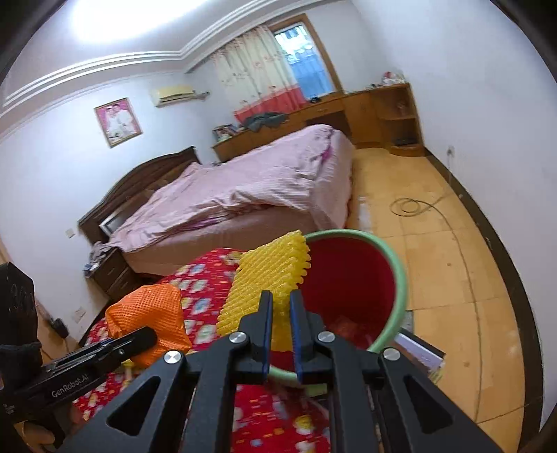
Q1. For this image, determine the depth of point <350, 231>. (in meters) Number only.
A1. 0.32

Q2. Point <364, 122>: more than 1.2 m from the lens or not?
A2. Yes.

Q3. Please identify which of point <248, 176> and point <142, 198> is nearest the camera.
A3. point <248, 176>

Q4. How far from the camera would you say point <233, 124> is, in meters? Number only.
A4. 3.39

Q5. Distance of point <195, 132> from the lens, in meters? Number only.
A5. 3.08

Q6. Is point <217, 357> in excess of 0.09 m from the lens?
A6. No.

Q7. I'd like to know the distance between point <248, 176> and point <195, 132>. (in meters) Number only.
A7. 2.61

